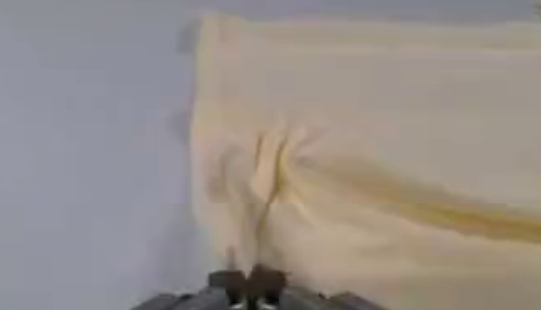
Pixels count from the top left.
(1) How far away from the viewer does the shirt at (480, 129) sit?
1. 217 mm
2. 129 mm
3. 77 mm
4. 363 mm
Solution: 4
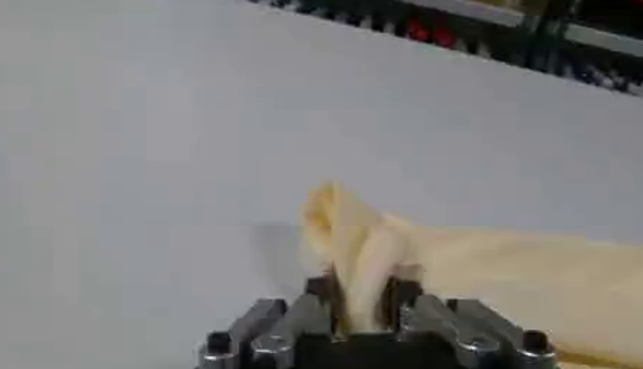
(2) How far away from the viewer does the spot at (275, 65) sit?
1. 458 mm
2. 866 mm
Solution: 1
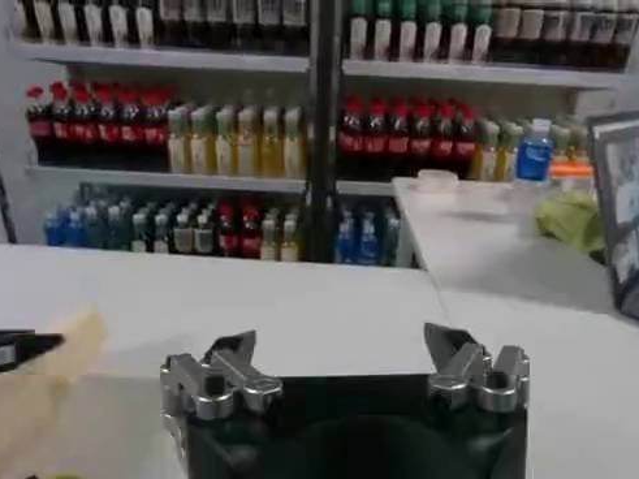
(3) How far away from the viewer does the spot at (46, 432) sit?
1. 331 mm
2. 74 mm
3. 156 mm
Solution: 1
